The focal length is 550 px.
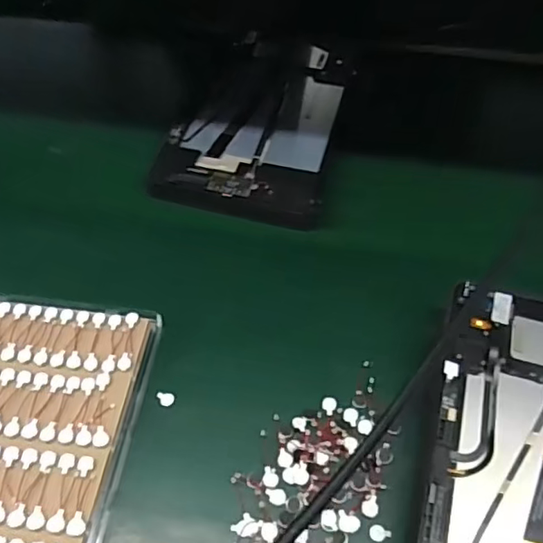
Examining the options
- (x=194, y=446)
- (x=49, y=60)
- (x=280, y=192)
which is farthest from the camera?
(x=49, y=60)

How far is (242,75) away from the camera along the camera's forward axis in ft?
1.886

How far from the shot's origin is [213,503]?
13.50 inches

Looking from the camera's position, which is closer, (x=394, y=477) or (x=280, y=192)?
(x=394, y=477)

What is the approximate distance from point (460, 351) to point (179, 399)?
0.622 ft

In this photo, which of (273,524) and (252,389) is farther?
(252,389)

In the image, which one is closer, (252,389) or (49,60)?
(252,389)

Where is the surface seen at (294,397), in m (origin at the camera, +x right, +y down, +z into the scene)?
(0.016, 0.087, 0.382)

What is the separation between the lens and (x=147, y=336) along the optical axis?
15.55 inches

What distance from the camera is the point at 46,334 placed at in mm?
392

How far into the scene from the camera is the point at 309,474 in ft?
1.139

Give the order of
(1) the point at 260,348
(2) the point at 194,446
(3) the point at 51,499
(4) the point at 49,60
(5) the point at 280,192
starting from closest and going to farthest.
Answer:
1. (3) the point at 51,499
2. (2) the point at 194,446
3. (1) the point at 260,348
4. (5) the point at 280,192
5. (4) the point at 49,60

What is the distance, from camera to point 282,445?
1.176 feet

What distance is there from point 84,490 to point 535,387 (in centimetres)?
27.5

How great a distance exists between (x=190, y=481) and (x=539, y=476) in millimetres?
205

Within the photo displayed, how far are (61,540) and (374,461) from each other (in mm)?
192

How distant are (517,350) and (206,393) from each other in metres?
0.207

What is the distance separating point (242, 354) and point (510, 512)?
0.201m

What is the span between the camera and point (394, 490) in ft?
1.126

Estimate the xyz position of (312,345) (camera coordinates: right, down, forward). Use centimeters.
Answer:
(3.0, 5.6, 41.5)

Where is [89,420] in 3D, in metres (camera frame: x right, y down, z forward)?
(-0.117, 0.095, 0.354)

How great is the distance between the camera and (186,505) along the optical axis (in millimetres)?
343

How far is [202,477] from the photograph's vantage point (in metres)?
0.352
